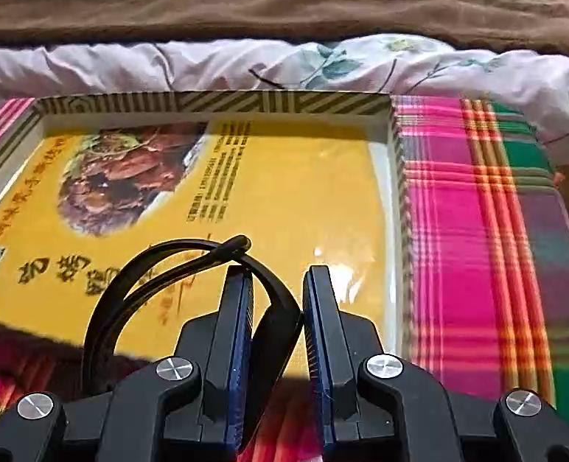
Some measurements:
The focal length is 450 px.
Q: Camera-to-point at <19, 149> range in inches?
A: ~14.1 inches
Q: Has the point at <382, 32> got more than 10 inches of space between it and the camera? Yes or no?
A: Yes
Q: Compared with the plaid cloth seen at <483, 232>, is the point at <18, 151> closer to the camera? Yes or no?
A: No
Q: What's the depth to the point at <435, 304> in inches?
A: ~9.8 inches
